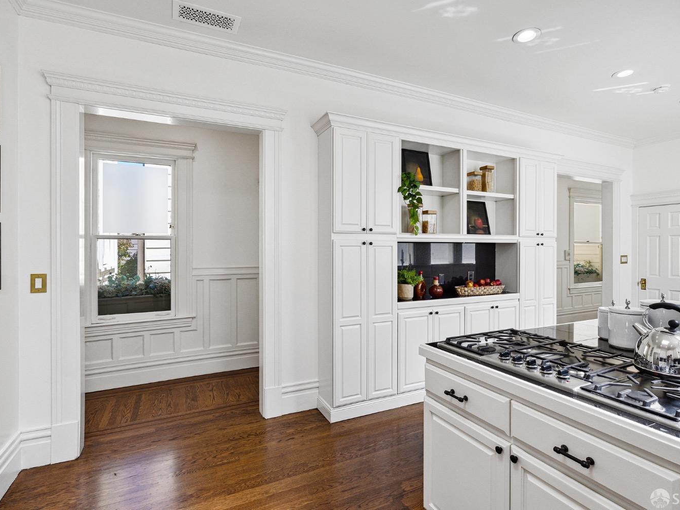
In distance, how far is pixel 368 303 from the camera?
323 cm

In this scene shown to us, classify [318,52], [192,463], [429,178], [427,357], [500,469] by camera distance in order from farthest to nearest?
1. [429,178]
2. [318,52]
3. [192,463]
4. [427,357]
5. [500,469]

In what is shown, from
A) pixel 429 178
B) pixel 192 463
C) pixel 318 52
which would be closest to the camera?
pixel 192 463

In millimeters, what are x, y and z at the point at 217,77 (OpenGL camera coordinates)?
(-936, 1355, -3033)

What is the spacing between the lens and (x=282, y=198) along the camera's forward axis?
3.24m

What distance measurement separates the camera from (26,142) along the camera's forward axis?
250cm

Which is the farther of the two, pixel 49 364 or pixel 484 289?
pixel 484 289

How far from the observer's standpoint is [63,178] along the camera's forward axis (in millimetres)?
2572

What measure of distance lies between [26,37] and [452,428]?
3.36 metres

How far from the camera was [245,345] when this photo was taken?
449 centimetres

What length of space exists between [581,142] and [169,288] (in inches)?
213

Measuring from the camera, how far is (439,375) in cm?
180

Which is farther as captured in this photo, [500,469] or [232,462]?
[232,462]

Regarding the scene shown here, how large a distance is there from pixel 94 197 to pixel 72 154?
4.84 ft

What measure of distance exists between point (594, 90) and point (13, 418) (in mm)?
5371

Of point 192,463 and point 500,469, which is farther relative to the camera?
point 192,463

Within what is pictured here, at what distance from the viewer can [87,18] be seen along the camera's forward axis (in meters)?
2.61

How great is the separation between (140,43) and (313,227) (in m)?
1.81

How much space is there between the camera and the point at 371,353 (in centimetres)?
324

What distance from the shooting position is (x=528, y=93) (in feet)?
12.9

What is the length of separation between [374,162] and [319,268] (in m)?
1.01

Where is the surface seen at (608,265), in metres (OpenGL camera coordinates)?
(3.80, -0.15, -5.50)

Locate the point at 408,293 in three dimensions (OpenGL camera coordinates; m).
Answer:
(0.61, -0.34, -3.48)
